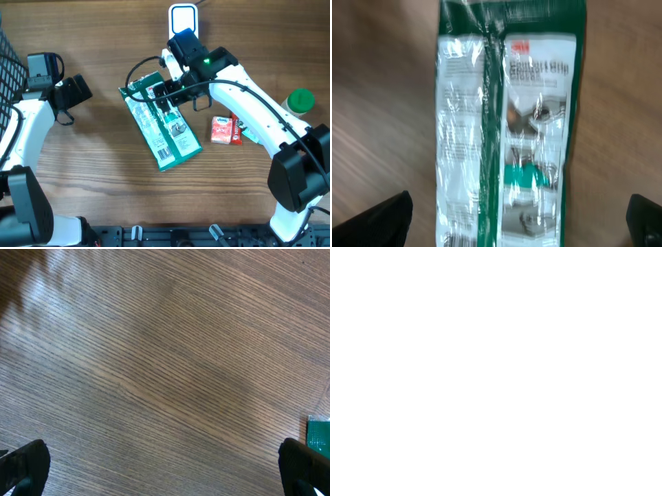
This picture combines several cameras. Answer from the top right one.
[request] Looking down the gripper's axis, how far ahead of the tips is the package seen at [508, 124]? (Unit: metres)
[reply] Something like 0.125 m.
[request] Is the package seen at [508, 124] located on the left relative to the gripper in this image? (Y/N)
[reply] Y
